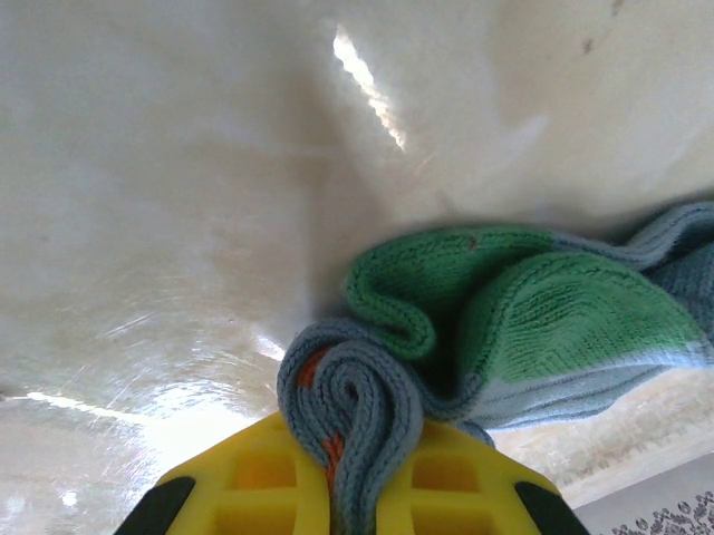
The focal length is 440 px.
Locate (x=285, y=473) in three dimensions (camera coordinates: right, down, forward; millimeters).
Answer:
(-11, 33, 71)

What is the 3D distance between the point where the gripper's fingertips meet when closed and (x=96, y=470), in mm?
62

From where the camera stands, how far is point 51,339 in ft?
0.21

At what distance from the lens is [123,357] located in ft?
0.24

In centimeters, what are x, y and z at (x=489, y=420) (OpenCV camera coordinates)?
(3.2, 3.5, 10.1)

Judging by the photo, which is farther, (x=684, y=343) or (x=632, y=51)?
(x=684, y=343)

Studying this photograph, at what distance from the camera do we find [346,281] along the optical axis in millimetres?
73

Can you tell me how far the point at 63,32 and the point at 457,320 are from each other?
6.9cm

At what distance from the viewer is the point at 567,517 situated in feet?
0.18

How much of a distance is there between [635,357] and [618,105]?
53 mm

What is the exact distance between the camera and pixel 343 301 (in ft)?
0.26

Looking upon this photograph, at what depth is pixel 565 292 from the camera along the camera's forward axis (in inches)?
2.94

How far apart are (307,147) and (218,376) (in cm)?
5.2

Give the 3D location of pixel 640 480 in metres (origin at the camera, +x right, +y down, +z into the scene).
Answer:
(0.410, 0.295, 0.611)

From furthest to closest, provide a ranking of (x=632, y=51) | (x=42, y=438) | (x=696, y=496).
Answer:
(x=696, y=496) → (x=42, y=438) → (x=632, y=51)

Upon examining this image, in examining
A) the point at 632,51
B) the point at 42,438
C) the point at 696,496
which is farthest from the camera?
the point at 696,496

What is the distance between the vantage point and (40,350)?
0.07m

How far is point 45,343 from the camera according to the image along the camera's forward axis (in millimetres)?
65

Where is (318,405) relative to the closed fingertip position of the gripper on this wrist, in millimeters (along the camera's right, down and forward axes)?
(-6, -13, -24)

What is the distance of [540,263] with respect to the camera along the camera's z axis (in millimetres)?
72

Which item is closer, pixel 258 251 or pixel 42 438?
pixel 258 251

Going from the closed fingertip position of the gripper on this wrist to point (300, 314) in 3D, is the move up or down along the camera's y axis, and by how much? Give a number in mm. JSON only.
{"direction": "up", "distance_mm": 26}

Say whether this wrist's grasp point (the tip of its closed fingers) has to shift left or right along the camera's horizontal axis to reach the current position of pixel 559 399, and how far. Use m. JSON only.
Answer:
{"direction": "right", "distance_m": 0.051}

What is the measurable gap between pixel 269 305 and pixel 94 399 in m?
0.04

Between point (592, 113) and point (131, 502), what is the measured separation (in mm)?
144

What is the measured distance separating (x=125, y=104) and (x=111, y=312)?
0.03 m
